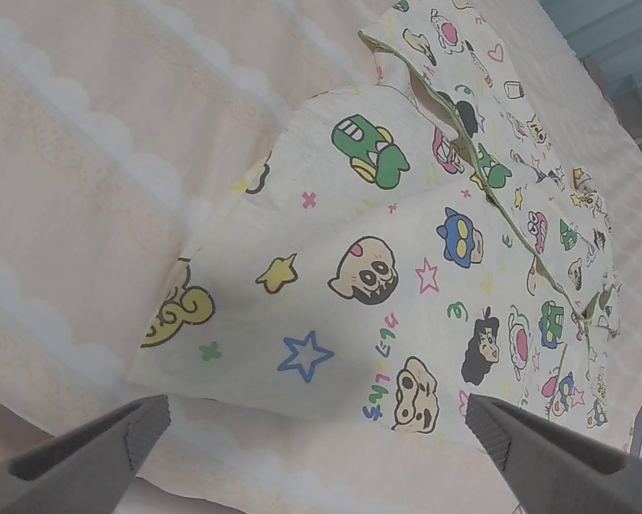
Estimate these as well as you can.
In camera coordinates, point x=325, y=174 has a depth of 13.7 centimeters.
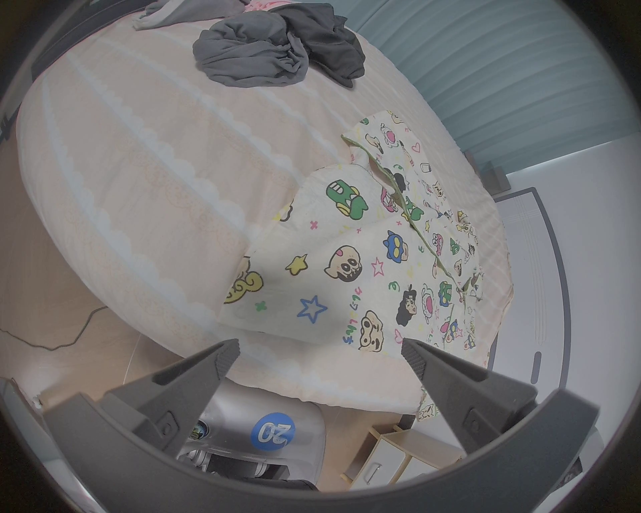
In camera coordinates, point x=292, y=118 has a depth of 18.0 centimeters.
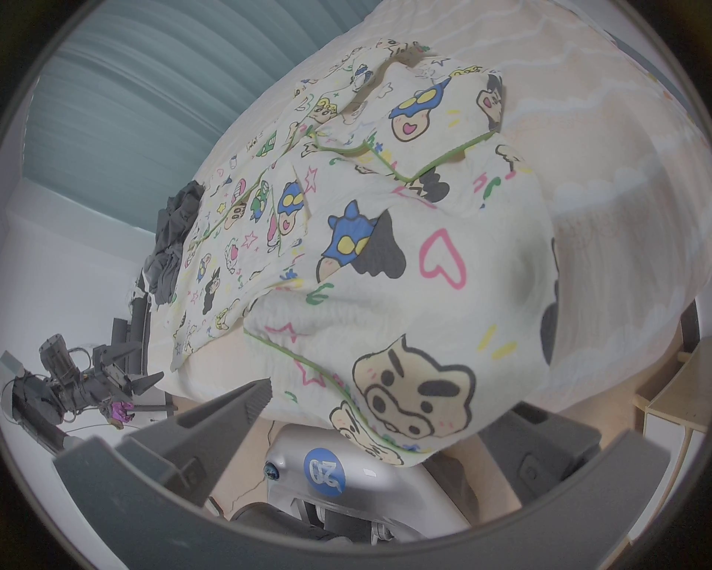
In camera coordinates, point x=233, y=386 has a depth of 17.0 centimeters.
